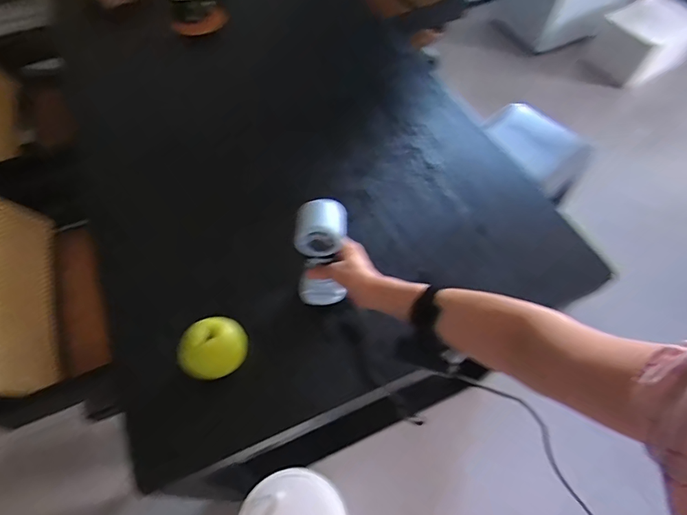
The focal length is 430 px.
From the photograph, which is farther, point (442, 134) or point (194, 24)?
point (194, 24)

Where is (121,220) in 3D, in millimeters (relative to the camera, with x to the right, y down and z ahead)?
(-378, -63, 707)

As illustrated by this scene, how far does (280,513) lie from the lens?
879 millimetres

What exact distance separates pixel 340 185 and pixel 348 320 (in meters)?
0.24

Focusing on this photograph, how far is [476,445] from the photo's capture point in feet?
3.62

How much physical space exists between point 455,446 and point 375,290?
765 mm

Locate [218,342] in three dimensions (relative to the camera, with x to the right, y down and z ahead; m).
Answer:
(-0.171, 0.116, 0.572)

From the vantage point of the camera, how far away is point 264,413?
2.436ft

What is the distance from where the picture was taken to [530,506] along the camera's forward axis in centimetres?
106.6

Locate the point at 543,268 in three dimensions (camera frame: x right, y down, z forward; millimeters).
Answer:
(328, 17, 720)

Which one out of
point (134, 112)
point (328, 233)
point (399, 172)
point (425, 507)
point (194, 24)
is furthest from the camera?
point (425, 507)

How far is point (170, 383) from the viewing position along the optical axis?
0.72 meters

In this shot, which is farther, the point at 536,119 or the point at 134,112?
the point at 536,119

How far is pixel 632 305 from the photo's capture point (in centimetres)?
173.9

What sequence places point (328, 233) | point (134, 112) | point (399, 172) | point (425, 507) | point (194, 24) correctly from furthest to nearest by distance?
1. point (425, 507)
2. point (194, 24)
3. point (399, 172)
4. point (134, 112)
5. point (328, 233)

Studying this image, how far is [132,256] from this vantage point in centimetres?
72.1

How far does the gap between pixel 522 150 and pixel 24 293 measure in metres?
1.22

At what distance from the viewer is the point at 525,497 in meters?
1.07

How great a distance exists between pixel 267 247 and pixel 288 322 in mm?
135

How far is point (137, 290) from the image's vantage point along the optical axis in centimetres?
71.0

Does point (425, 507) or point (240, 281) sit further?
point (425, 507)

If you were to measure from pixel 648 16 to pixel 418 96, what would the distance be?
1.62 meters

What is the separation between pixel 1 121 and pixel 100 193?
60.1cm
